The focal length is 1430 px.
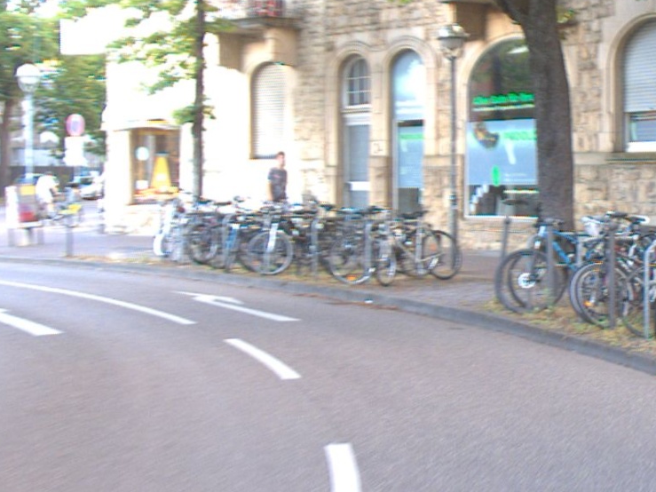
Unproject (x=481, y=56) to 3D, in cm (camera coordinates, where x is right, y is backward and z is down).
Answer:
(281, -2617, -332)

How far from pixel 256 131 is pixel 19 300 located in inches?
495

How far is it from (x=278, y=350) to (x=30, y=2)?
70556 millimetres

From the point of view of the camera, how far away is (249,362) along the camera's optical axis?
41.2 ft

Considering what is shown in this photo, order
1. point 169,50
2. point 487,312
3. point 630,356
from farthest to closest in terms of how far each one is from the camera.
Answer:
point 169,50 > point 487,312 > point 630,356

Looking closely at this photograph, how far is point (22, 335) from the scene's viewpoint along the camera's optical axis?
15.8 meters

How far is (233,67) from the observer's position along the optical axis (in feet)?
104

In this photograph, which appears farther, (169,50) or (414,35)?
(169,50)

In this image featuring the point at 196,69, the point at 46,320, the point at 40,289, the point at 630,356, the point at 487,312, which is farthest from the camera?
the point at 196,69

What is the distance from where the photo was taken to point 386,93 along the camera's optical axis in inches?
1121

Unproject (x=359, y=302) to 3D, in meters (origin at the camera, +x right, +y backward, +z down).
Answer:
(0.42, -19.34, 0.72)

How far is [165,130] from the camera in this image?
1296 inches

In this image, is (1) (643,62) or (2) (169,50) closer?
(1) (643,62)

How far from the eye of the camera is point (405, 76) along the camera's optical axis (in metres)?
28.3

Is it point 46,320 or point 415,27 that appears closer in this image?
point 46,320

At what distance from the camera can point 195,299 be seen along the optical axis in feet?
64.6

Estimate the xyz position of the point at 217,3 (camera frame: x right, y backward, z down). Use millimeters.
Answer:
(-2347, -31056, -4943)

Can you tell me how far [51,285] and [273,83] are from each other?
33.2 ft

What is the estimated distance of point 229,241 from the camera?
23.9 meters

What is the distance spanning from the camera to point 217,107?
32417 mm

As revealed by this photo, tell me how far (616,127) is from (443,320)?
738 cm

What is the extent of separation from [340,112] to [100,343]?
15.7m

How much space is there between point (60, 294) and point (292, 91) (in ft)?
36.6
